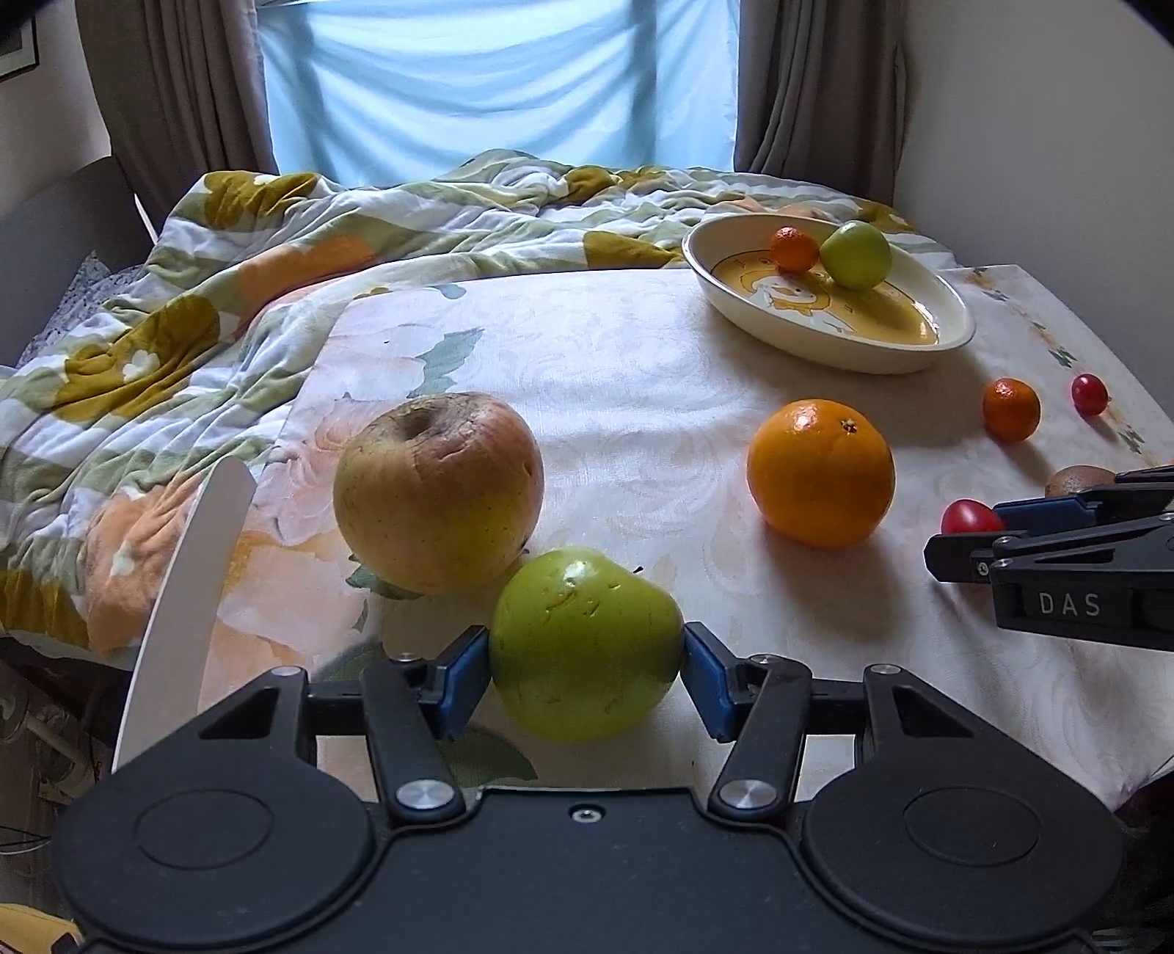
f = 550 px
Compared with the green apple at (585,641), the cream plate at (899,326) is, in distance from the camera, farther.
The cream plate at (899,326) lies, in relation to the green apple, on the right side of it in the image.
Considering only the image's vertical axis, the way the cream plate at (899,326) lies from the green apple is up.
